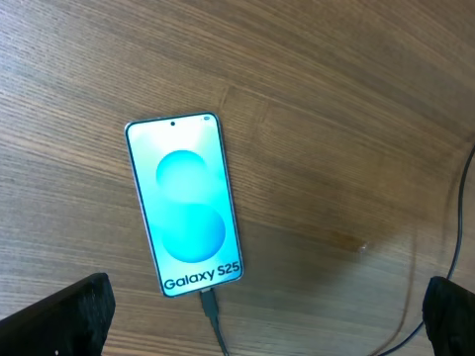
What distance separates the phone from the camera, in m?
0.247 metres
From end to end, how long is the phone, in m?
0.144 metres
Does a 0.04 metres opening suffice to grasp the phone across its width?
No
